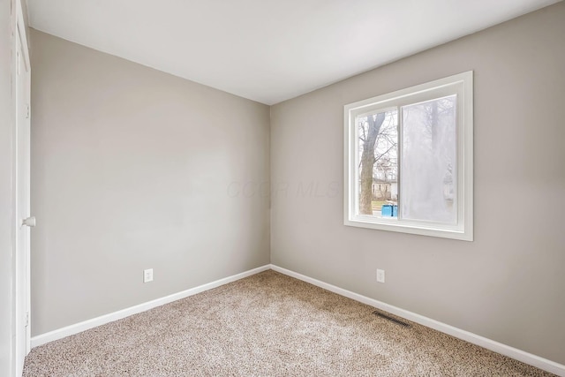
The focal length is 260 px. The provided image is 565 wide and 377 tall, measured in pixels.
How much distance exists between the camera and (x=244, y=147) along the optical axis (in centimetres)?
333

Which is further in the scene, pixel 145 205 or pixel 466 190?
pixel 145 205

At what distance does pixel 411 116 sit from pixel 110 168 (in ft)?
8.92

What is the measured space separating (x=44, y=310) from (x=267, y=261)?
7.62 ft

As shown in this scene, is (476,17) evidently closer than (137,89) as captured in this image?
Yes

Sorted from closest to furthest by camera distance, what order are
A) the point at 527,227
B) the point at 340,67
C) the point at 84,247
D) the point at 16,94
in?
the point at 16,94
the point at 527,227
the point at 84,247
the point at 340,67

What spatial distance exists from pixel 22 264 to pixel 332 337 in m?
2.19

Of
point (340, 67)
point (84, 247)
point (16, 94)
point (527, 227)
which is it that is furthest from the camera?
point (340, 67)

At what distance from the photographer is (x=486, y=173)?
1901 mm

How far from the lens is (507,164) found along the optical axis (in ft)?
5.95

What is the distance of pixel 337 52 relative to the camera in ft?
7.33

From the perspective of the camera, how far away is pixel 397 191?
2.47 m

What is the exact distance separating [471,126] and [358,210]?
125 centimetres

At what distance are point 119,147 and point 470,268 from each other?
3057mm

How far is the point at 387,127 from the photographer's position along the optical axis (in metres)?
2.57

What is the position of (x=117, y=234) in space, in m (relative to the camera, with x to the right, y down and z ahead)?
(-1.46, 0.41, 2.30)

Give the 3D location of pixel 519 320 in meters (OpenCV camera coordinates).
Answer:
(1.62, 0.91, 1.78)

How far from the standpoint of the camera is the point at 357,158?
9.16 feet

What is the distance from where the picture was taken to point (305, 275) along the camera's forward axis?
3242 millimetres

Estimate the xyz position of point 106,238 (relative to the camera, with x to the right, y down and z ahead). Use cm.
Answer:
(-152, 43, 224)

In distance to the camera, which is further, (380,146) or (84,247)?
(380,146)

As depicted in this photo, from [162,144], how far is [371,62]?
2.14 meters

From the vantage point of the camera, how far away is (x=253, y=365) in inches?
68.2
